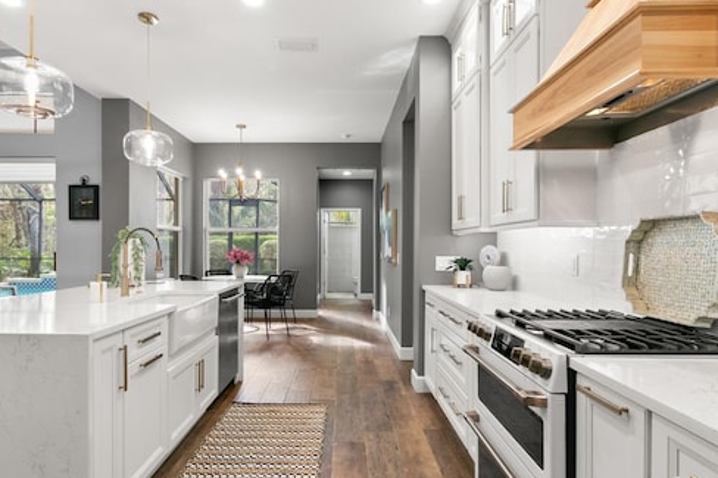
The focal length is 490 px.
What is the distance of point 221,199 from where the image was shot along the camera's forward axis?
8367 millimetres

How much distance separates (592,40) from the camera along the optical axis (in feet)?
5.18

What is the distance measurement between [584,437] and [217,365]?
2.77 meters

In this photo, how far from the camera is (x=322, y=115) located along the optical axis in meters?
6.36

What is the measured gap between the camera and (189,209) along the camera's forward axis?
8.01m

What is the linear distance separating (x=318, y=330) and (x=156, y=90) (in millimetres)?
3718

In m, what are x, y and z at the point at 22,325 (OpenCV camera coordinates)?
(-1.33, 0.34, 1.87)

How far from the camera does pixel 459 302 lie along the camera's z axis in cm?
279

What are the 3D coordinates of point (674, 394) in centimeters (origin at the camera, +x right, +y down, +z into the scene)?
(69, 34, 109)

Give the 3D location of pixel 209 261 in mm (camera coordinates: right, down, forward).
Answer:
(-2619, 385, 8410)

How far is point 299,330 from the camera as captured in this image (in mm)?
6856

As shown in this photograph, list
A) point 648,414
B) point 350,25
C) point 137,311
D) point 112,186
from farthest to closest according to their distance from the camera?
point 112,186, point 350,25, point 137,311, point 648,414

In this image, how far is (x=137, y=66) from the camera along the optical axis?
15.2 ft

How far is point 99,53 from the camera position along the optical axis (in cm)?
429

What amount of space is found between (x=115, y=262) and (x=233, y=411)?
4.40ft

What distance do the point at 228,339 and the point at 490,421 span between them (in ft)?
8.07

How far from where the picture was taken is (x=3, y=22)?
3653 mm

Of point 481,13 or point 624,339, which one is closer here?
point 624,339

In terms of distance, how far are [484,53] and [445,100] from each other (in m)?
0.85

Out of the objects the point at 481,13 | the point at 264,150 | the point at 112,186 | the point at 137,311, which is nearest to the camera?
the point at 137,311

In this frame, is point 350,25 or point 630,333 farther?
point 350,25

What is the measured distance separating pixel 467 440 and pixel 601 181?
1.53 metres

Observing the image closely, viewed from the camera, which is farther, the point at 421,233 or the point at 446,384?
the point at 421,233
